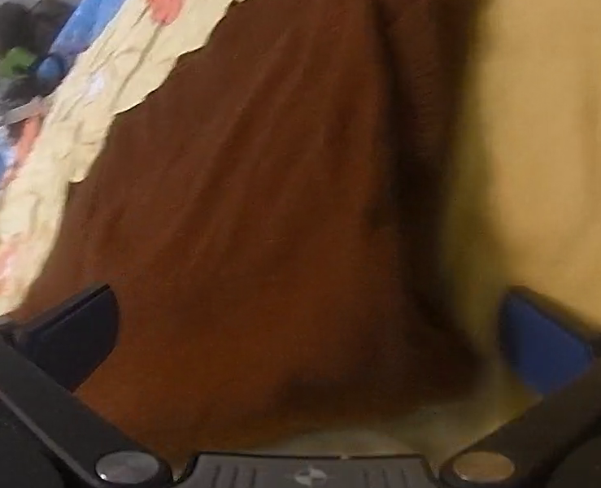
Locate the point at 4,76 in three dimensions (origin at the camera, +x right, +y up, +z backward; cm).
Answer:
(-139.1, 73.7, -250.4)

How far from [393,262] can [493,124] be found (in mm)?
51

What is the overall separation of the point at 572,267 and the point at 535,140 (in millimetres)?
40

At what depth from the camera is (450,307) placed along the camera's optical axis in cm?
15.4

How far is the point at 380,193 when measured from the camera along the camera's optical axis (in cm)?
17.4

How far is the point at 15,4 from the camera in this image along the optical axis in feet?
8.483

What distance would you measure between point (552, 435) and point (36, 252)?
22.26 inches

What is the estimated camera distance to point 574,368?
0.318 ft

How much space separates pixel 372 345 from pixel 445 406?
2.3 cm

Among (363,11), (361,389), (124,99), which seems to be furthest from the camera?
(124,99)

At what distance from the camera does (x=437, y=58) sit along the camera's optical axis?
0.180m

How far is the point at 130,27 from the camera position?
61.2 centimetres

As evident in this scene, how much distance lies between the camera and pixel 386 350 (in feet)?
0.460

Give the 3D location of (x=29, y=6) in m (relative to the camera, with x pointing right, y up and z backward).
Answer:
(-1.366, 1.137, -2.630)

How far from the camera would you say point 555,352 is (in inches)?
4.09

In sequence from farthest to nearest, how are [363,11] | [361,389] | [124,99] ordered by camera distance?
[124,99], [363,11], [361,389]

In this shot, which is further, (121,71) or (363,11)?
(121,71)

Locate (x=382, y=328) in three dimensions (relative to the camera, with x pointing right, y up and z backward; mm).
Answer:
(19, -20, -143)

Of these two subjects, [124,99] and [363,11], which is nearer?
[363,11]

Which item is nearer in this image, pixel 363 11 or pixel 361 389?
pixel 361 389

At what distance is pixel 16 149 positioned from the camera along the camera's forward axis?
87.8cm

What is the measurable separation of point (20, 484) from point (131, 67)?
0.525 meters

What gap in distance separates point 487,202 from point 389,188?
0.095 feet
